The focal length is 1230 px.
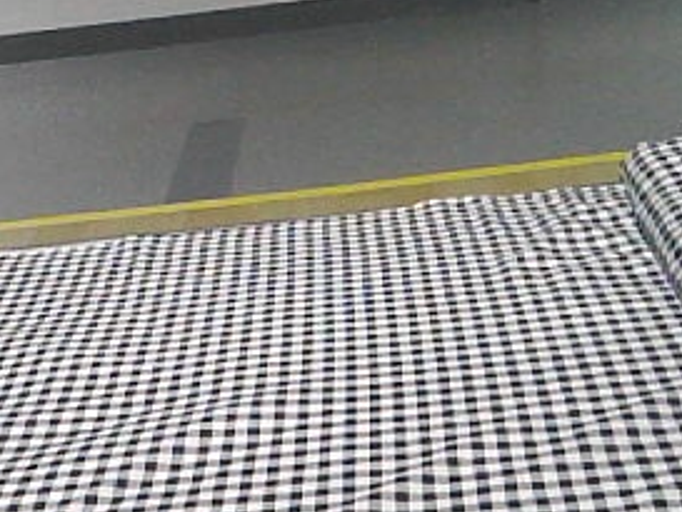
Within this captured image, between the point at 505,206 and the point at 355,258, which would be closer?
the point at 355,258

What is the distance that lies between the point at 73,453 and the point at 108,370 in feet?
0.482

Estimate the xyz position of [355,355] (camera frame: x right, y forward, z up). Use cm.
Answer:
(1.4, 112.7, -9.2)

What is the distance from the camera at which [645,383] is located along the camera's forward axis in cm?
100.7

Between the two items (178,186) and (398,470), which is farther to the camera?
(178,186)

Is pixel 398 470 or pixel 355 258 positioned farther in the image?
pixel 355 258

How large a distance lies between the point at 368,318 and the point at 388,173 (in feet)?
6.177

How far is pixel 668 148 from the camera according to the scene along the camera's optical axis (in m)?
1.356

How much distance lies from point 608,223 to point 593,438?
43.7 centimetres

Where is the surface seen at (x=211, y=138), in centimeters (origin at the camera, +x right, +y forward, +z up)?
(-36.3, 351.7, 32.8)

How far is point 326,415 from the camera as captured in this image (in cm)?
102.9

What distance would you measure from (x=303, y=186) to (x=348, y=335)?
1.917 meters

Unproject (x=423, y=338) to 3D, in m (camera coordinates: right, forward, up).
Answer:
(0.077, 1.142, -0.077)

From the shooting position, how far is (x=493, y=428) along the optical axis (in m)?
0.979

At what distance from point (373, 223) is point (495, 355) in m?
0.382

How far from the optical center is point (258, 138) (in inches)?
136.14

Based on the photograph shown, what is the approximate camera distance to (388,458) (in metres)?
0.959

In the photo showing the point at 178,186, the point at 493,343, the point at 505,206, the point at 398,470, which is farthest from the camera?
the point at 178,186

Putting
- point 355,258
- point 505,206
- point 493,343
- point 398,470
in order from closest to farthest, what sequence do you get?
1. point 398,470
2. point 493,343
3. point 355,258
4. point 505,206

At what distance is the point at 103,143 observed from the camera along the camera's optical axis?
361.2cm

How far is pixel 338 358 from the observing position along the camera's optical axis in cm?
112.5

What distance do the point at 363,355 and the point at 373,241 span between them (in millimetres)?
280

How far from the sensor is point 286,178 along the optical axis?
3123 millimetres
